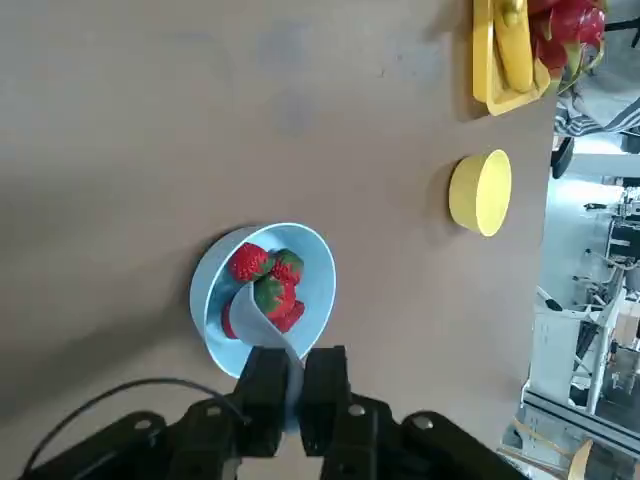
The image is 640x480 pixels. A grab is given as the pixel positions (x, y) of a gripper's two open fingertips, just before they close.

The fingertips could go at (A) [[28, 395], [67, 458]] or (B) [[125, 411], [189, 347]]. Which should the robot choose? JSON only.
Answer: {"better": "A", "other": "blocked"}

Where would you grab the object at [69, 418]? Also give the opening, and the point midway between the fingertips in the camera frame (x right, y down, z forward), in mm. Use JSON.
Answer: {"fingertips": [[75, 368], [87, 443]], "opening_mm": 54, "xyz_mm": [-151, 102, 240]}

